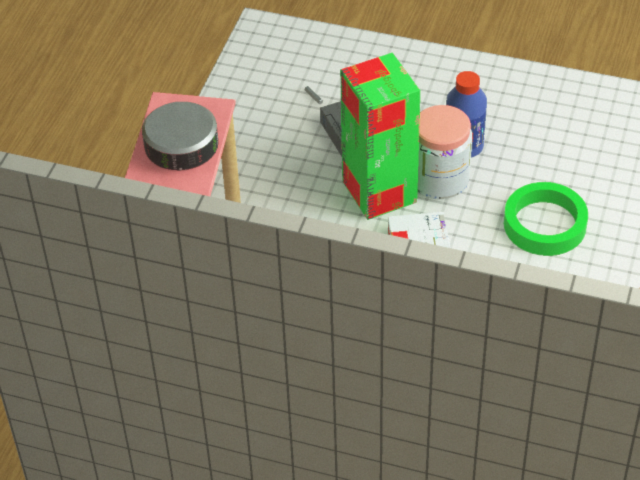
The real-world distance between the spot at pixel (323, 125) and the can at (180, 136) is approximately 0.3 meters.
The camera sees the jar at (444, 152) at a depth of 1.9 meters.
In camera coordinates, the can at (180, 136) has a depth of 1.8 meters.
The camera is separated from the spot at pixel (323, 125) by 2.1 meters.
